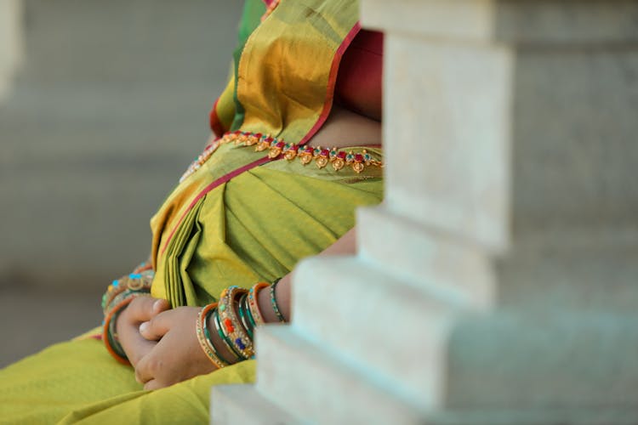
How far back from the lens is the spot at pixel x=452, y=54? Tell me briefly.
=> Somewhere near 1.35 meters.
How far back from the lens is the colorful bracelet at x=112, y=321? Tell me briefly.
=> Somewhere near 1.93 meters.
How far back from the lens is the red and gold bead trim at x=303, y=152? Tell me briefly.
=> Somewhere near 1.85 meters.
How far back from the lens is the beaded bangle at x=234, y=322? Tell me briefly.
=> Somewhere near 1.72 meters.
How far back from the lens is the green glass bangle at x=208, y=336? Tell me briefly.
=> Somewhere near 1.73 meters.
